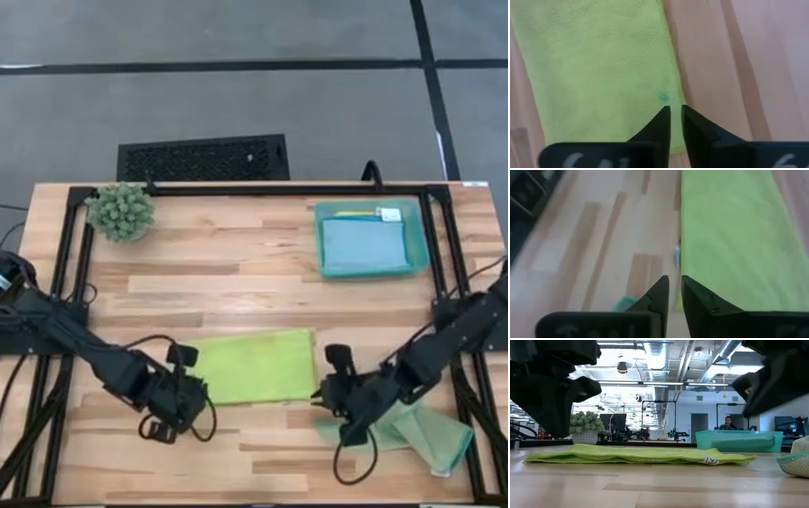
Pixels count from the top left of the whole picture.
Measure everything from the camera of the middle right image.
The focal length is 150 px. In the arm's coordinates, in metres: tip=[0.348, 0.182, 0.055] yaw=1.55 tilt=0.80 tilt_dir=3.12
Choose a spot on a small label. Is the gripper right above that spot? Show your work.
Small label: at (677, 256)
Going straight down, the gripper lands at: (669, 297)
Gap right in the picture ≈ 0.010 m
Gap up in the picture ≈ 0.049 m
Picture right, in the arm's axes = (cos(yaw), sin(yaw)) = (cos(1.55), sin(1.55)) = (0.021, 1.000)
Picture up, in the arm's axes = (-sin(yaw), cos(yaw)) = (-1.000, 0.021)
Move = gap right × picture right + gap up × picture up = 0.010 × (0.021, 1.000) + 0.049 × (-1.000, 0.021) = (-0.049, 0.011) m
New position = tip + move = (0.348, 0.182) + (-0.049, 0.011) = (0.299, 0.193) m
Length of the move = √((-0.049)² + 0.011²) = 0.050 m
Lined up (within 0.02 m)? 0.050 ≥ 0.02, so no
